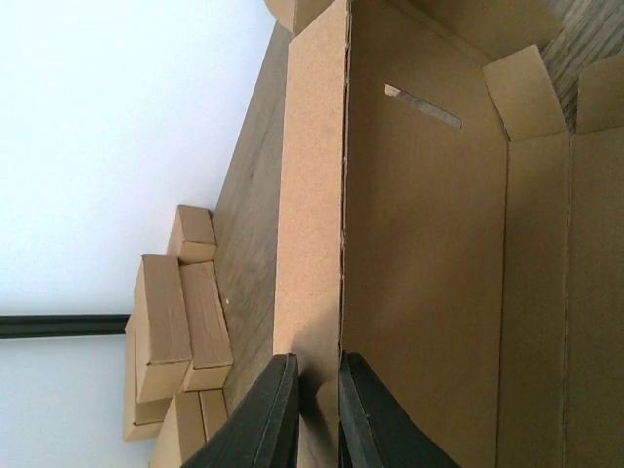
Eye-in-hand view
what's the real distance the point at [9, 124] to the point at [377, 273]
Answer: 55 cm
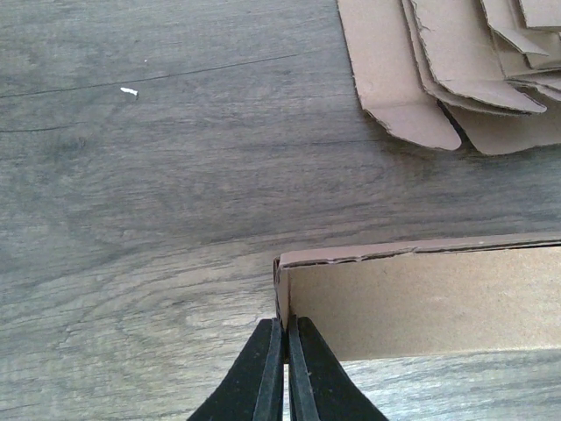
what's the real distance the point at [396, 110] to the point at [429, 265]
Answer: 19 cm
